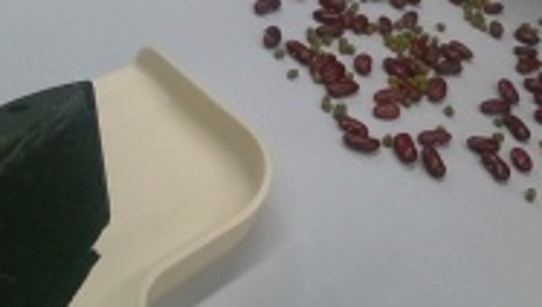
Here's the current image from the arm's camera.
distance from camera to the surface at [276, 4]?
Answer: Maybe 33.1 centimeters.
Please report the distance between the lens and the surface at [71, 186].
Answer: Close to 8.3 centimeters.
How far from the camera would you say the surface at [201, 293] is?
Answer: About 21.0 centimeters.
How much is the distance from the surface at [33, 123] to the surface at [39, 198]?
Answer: Roughly 0.9 centimeters.
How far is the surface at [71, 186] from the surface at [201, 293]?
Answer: About 13.3 centimeters, straight-line.
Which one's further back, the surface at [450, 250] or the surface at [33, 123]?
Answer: Looks like the surface at [450, 250].
